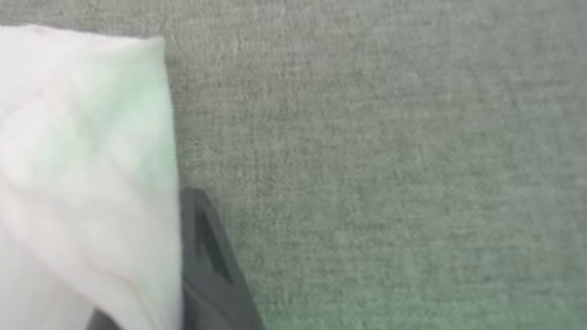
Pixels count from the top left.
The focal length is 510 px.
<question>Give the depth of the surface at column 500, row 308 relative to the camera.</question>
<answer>The surface at column 500, row 308 sits about 10.5 cm away.</answer>
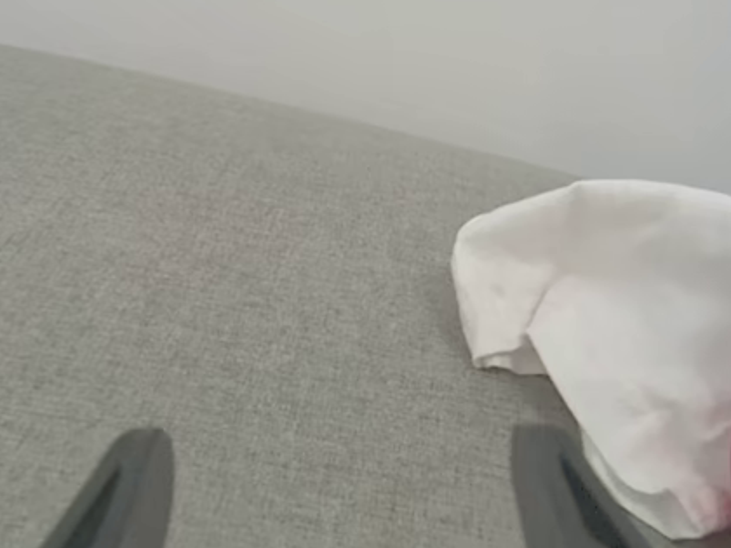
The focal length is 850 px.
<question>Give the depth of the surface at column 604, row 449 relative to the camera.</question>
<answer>The surface at column 604, row 449 sits about 22.1 cm away.</answer>
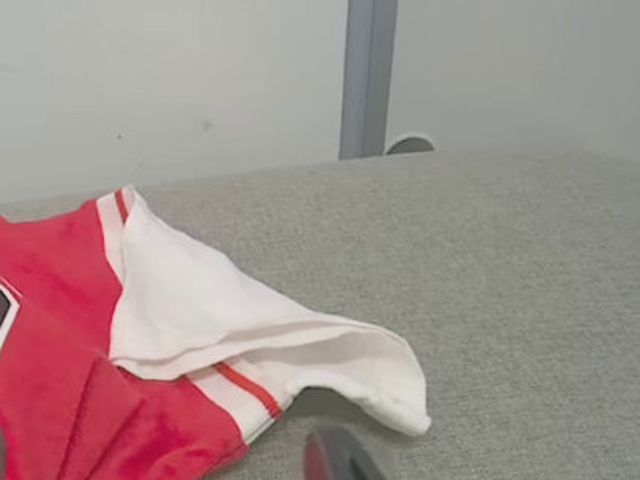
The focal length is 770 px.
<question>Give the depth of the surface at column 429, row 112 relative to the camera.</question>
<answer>The surface at column 429, row 112 sits about 68.3 cm away.</answer>
